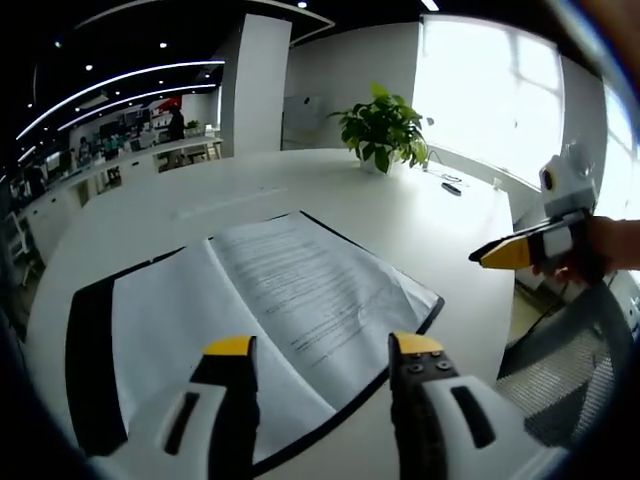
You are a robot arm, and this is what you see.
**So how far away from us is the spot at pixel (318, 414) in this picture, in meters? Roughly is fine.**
0.12 m

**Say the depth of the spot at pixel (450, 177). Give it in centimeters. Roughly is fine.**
105 cm

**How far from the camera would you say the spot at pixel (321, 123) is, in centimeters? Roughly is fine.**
291 cm

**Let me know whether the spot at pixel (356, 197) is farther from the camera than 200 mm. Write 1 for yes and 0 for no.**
1

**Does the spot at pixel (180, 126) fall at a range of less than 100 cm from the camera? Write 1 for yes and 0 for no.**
0

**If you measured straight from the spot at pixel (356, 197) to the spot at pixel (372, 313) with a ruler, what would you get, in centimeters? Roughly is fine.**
38 cm

